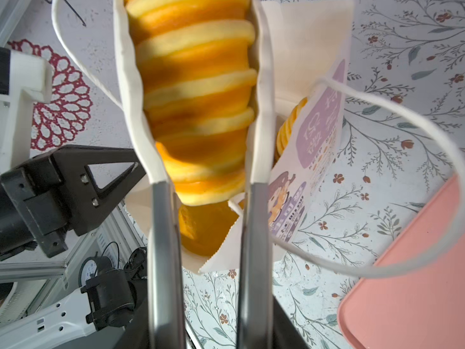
<question>fingertips—the long ridged roll at (195, 87) distance?
(A) 8 cm (B) 17 cm</question>
<answer>(A)</answer>
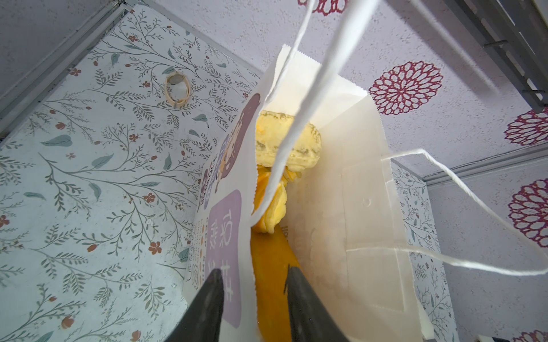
<question>fingertips—the long orange loaf at (270, 266) distance?
(A) 6 cm (B) 10 cm</question>
<answer>(B)</answer>
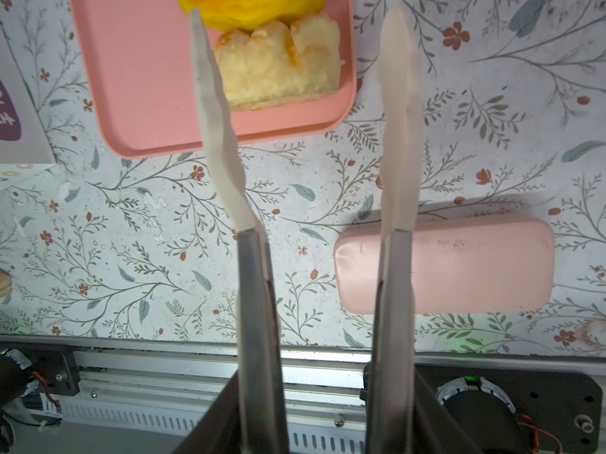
<question>fingertips—the pale rectangular pastry at (277, 66) distance?
(A) 17 cm (B) 8 cm</question>
<answer>(A)</answer>
